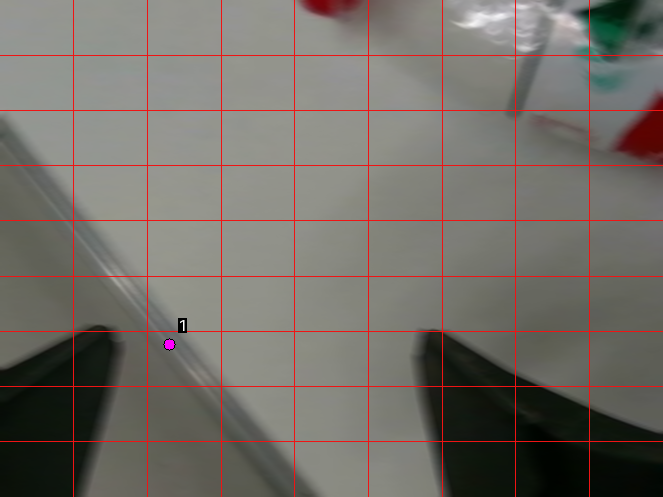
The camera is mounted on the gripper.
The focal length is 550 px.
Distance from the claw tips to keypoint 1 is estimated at 31.7 cm.
